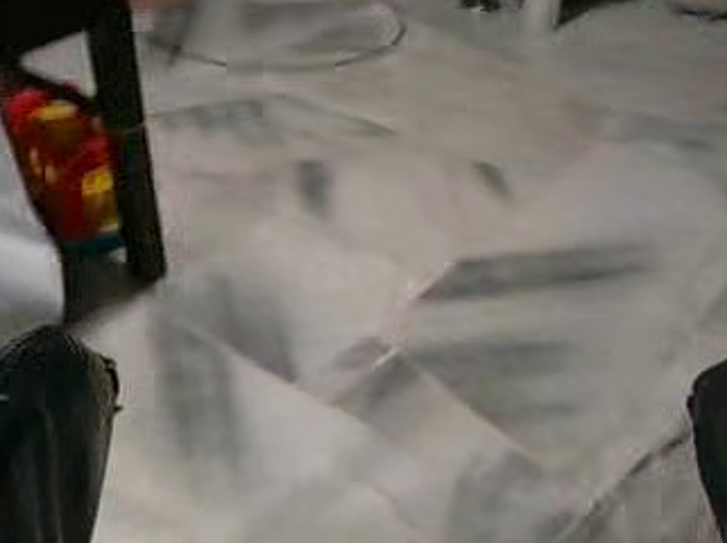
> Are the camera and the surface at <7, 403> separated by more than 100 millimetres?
Nope.
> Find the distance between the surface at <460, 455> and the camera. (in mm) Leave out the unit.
992
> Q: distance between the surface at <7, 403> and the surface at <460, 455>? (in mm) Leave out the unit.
948
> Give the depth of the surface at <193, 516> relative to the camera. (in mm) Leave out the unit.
910
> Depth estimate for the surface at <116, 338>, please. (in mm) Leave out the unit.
1099
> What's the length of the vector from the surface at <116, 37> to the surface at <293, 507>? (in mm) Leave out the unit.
530
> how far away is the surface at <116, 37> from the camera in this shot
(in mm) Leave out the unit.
998
